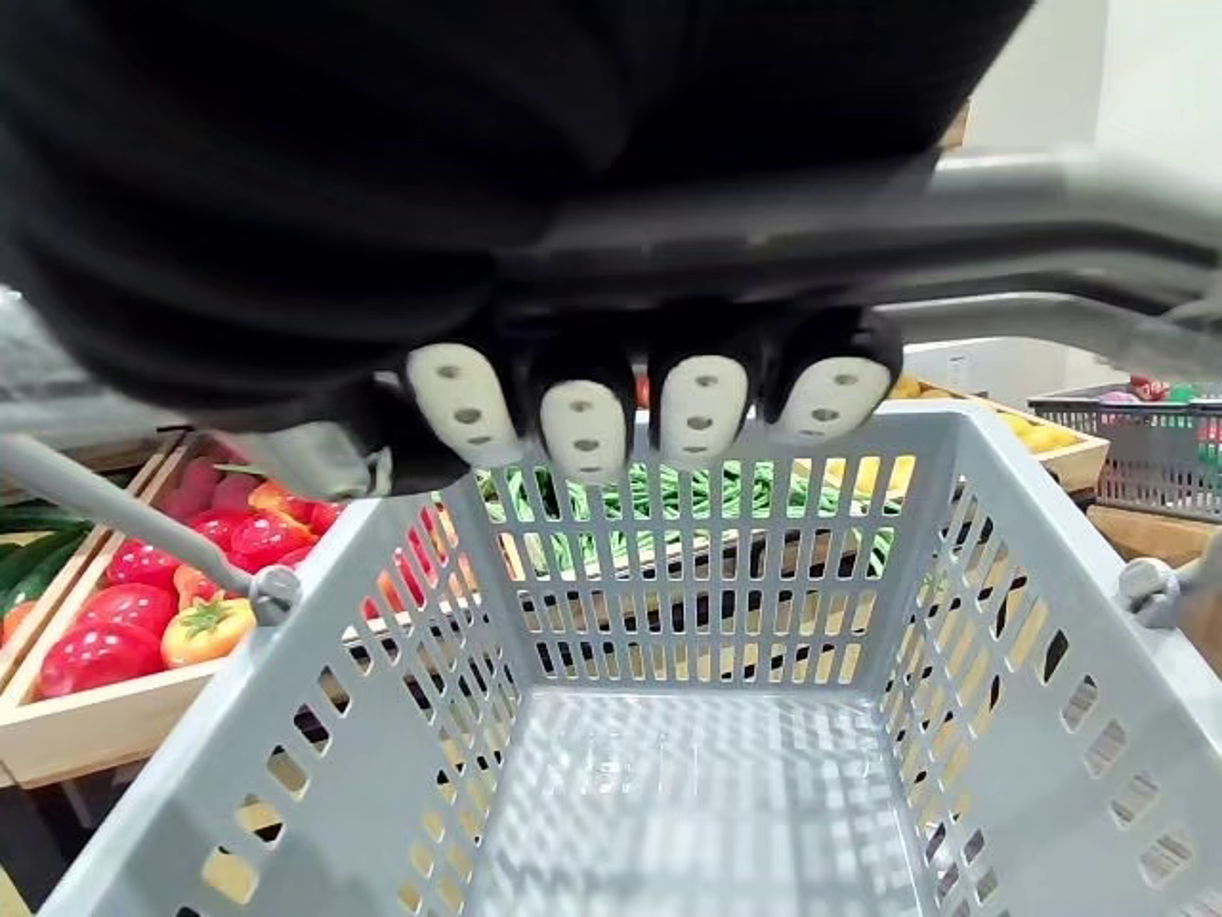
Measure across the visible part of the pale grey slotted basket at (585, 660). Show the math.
Real size ≈ 23.9 cm
Opposite edges: (233, 660), (1200, 660)
Size in pixels = 1200 − 233 = 967 px
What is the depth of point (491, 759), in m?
0.330
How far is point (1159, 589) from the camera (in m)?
0.130
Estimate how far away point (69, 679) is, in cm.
39.8
